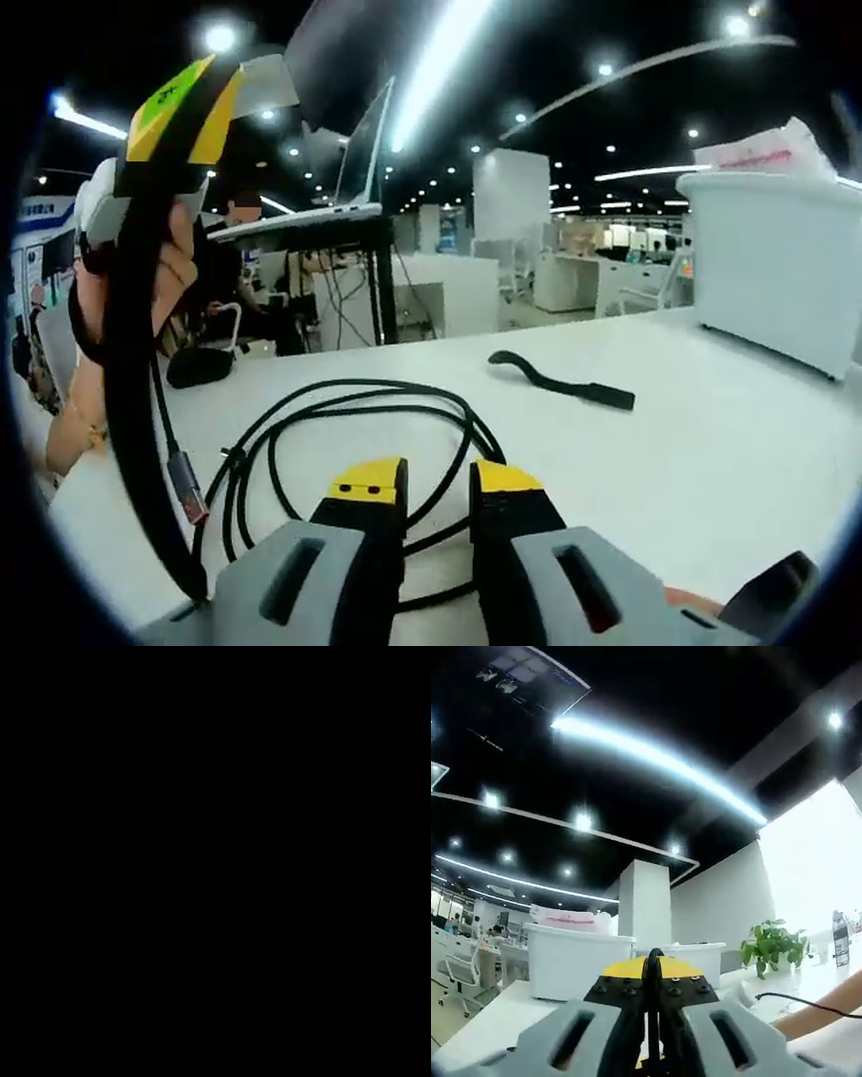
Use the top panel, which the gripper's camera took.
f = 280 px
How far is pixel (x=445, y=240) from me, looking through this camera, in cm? 505.8 cm, roughly.
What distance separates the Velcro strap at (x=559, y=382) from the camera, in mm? It's 232 mm away.
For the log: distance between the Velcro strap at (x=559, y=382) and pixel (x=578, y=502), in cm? Straight line: 13.0 cm.
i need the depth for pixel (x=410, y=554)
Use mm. Looks like 91 mm.
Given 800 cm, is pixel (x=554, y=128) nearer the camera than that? yes
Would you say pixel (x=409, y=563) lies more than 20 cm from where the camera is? no
